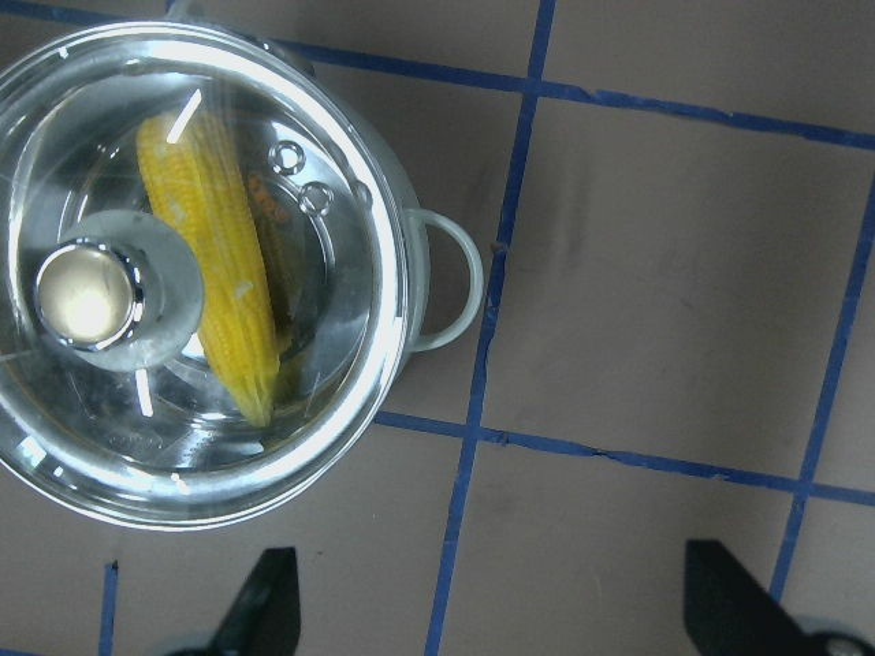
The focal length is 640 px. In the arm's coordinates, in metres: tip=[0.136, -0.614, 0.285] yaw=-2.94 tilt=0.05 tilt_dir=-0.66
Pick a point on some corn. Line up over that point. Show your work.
Corn: pixel (193, 178)
Where the gripper would land: (472, 380)
Offset right in the image ~ -0.149 m
Offset up in the image ~ 0.127 m
Image right, in the arm's axes = (cos(yaw), sin(yaw)) = (cos(-2.94), sin(-2.94)) = (-0.980, -0.200)
Image up, in the arm's axes = (-sin(yaw), cos(yaw)) = (0.200, -0.980)
Move = offset right * image right + offset up * image up = -0.149 * (-0.980, -0.200) + 0.127 * (0.200, -0.980) = (0.171, -0.095) m
New position = tip + move = (0.136, -0.614) + (0.171, -0.095) = (0.307, -0.709) m
Length of the move = sqrt(0.171**2 + (-0.095)**2) = 0.196 m
Lined up to begin with (within 0.02 m)? 0.196 >= 0.02, so no
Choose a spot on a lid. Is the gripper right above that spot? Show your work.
Lid: pixel (226, 395)
Where the gripper would land: (472, 380)
Offset right in the image ~ -0.150 m
Offset up in the image ~ 0.003 m
Image right, in the arm's axes = (cos(yaw), sin(yaw)) = (cos(-2.94), sin(-2.94)) = (-0.980, -0.200)
Image up, in the arm's axes = (-sin(yaw), cos(yaw)) = (0.200, -0.980)
Move = offset right * image right + offset up * image up = -0.150 * (-0.980, -0.200) + 0.003 * (0.200, -0.980) = (0.148, 0.027) m
New position = tip + move = (0.136, -0.614) + (0.148, 0.027) = (0.284, -0.587) m
Length of the move = sqrt(0.148**2 + 0.027**2) = 0.150 m
Lined up (within 0.02 m)? 0.150 >= 0.02, so no
